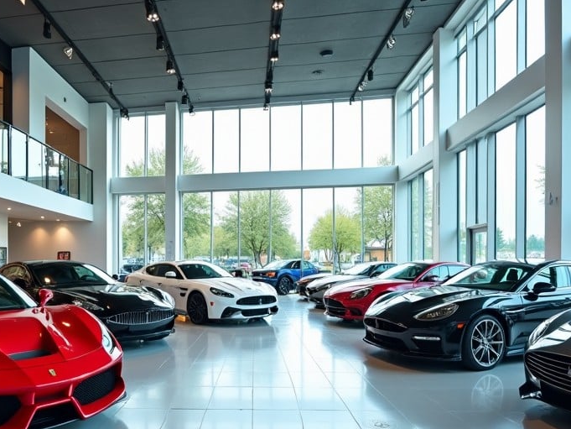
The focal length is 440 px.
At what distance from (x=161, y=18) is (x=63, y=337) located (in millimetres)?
10788

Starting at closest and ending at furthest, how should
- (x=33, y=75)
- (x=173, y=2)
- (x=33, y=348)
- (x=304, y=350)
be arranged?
(x=33, y=348) < (x=304, y=350) < (x=173, y=2) < (x=33, y=75)

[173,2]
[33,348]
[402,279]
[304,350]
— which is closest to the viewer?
[33,348]

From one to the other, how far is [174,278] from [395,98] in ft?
45.6

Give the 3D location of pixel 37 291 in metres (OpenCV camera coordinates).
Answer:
(-3.52, 1.09, 5.85)

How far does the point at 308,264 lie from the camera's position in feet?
55.6

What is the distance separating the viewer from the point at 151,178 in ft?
59.9

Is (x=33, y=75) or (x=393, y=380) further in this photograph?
(x=33, y=75)

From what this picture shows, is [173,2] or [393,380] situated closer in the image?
[393,380]

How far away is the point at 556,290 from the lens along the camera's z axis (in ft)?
18.3

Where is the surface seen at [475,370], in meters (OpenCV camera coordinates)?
(2.09, 1.75, 5.03)

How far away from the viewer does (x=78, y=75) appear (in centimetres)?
1511

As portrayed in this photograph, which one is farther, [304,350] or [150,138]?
[150,138]

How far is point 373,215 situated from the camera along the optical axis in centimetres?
1890

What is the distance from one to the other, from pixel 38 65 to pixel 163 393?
13.1 metres

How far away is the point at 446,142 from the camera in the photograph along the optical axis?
14.2 metres

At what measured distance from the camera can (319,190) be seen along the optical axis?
18939mm

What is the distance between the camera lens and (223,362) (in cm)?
515

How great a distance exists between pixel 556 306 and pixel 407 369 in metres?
2.00

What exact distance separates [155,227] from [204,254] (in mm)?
2410

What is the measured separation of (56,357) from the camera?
268cm

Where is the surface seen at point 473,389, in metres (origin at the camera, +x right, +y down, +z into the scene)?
(1.79, 1.69, 4.35)

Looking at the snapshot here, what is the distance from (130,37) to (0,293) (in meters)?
11.0
